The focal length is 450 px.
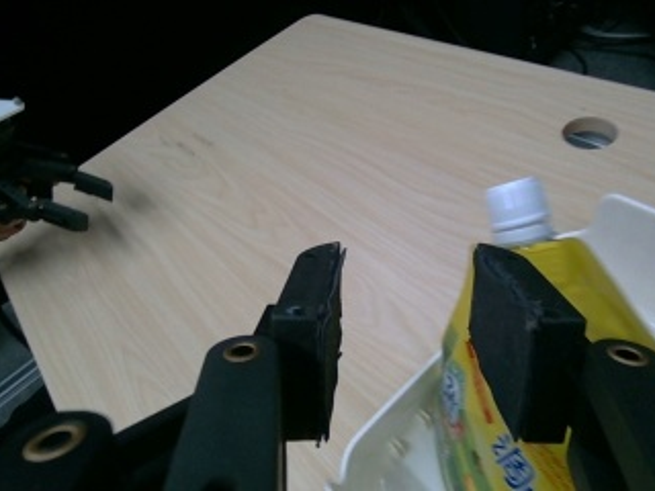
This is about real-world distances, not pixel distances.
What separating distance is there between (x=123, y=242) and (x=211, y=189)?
114 mm

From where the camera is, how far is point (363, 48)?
2.097 feet

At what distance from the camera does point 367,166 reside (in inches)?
18.67

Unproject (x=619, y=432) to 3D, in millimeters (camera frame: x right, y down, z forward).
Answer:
(36, 23, 52)

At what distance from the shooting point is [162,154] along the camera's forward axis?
619 mm

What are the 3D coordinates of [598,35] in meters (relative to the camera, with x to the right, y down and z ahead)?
(0.958, -0.743, 1.488)

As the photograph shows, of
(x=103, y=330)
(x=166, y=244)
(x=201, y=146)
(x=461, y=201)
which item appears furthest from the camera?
(x=201, y=146)

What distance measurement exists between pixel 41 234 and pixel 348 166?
0.403 meters

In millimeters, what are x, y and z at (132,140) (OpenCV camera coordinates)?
(-283, -154, 671)

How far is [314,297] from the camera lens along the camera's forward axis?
78 millimetres

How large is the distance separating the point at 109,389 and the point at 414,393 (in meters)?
0.275

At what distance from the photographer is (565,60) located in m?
1.513

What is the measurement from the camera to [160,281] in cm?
46.3

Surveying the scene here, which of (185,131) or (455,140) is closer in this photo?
(455,140)

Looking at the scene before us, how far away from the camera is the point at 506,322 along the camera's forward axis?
7.8 centimetres

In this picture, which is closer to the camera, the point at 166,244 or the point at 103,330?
the point at 103,330

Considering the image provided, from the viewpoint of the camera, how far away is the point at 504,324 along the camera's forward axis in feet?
0.258

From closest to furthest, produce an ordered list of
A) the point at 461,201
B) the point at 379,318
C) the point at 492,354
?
the point at 492,354, the point at 379,318, the point at 461,201

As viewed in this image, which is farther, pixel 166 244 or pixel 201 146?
pixel 201 146

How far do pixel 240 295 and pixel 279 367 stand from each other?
1.181 feet

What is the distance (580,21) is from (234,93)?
1.437 meters

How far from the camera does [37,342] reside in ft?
1.523

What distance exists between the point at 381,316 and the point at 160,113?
51.9 cm
